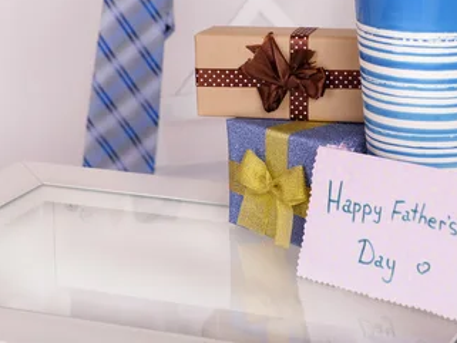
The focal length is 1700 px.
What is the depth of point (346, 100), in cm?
160.8
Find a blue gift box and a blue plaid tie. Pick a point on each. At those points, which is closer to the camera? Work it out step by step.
Blue gift box: at (284, 155), depth ≈ 158.3 cm
Blue plaid tie: at (134, 14), depth ≈ 212.7 cm
Depths: 158.3 < 212.7
Closer: blue gift box
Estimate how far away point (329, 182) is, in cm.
151.8
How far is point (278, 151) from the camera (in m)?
1.587
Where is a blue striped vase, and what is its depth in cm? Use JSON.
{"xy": [437, 46], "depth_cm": 146.3}
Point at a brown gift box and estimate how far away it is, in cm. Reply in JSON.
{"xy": [296, 101], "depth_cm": 161.7}
